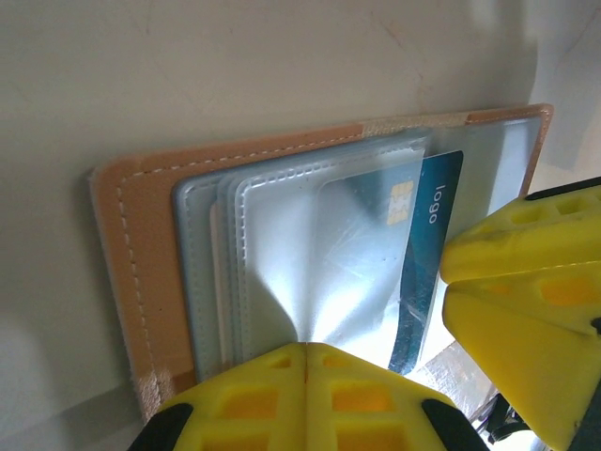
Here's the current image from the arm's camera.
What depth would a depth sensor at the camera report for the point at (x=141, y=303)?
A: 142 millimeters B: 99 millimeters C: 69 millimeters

C: 69 millimeters

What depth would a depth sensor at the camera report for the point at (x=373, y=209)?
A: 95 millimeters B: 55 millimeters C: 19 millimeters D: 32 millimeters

A: 95 millimeters

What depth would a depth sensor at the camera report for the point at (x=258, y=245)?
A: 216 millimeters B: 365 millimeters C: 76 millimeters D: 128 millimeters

C: 76 millimeters

